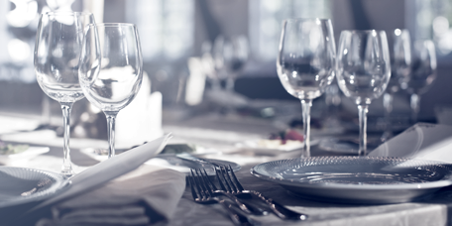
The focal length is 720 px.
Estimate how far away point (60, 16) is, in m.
0.920
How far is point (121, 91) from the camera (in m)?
0.873
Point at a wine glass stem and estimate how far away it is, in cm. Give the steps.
Pixel: (66, 139)
Edges: (66, 102), (67, 176)
Span in pixels = sqrt((67 - 66)**2 + (176 - 102)**2) = 74 px
Real span ~ 9.5 cm
Distance = focal length * real span / span in pixels = 720 * 9.5 / 74 = 92.4 cm
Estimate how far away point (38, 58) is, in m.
0.911
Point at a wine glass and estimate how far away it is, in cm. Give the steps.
Pixel: (61, 63)
Edges: (59, 12), (65, 174)
Span in pixels = sqrt((65 - 59)**2 + (174 - 12)**2) = 162 px
Real span ~ 20.8 cm
Distance = focal length * real span / span in pixels = 720 * 20.8 / 162 = 92.4 cm
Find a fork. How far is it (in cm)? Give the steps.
Pixel: (244, 193)
Edges: (215, 172), (305, 219)
Span in pixels = sqrt((305 - 215)**2 + (219 - 172)**2) = 102 px
Real span ~ 11.6 cm
Distance = focal length * real span / span in pixels = 720 * 11.6 / 102 = 81.9 cm
